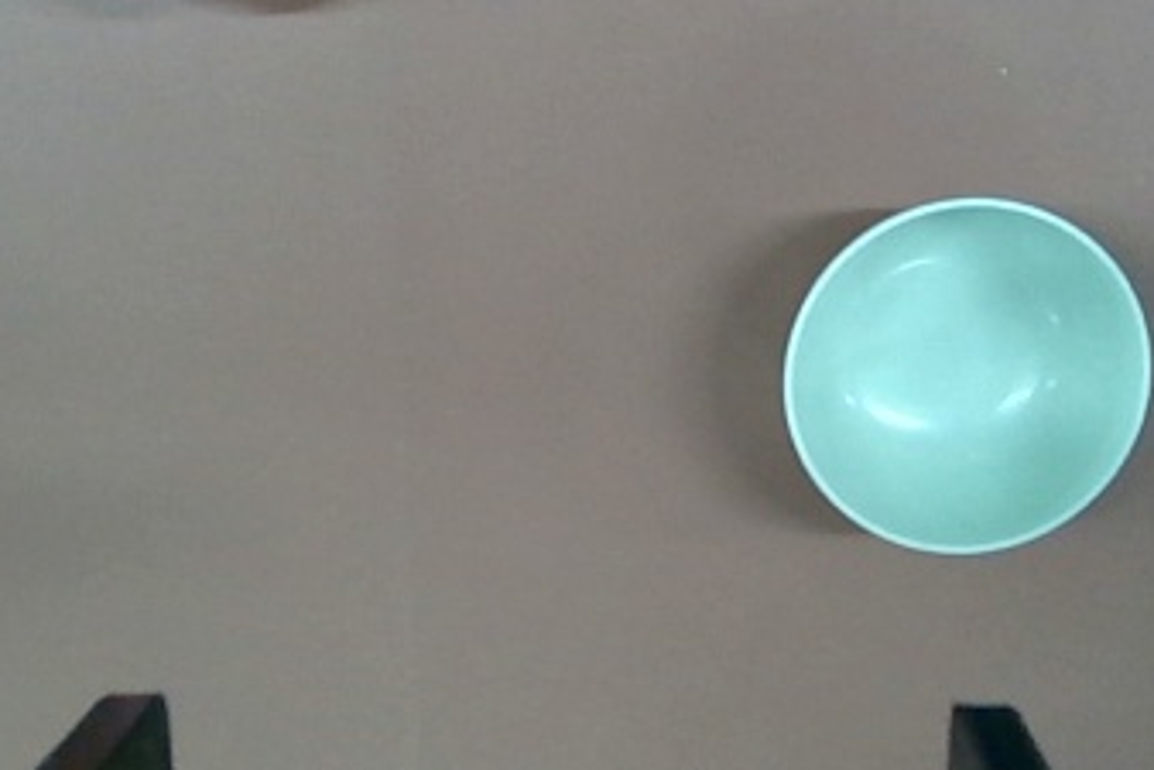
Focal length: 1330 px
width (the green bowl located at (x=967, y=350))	13.5 centimeters
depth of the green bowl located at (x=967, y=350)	53.7 centimeters
